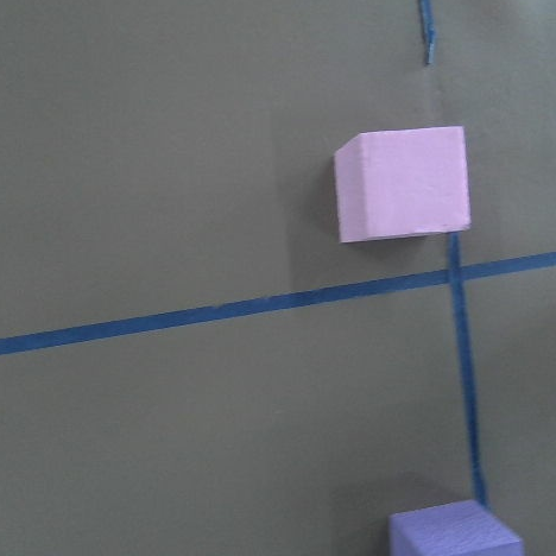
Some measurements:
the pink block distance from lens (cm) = 31.6
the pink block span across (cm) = 8.0
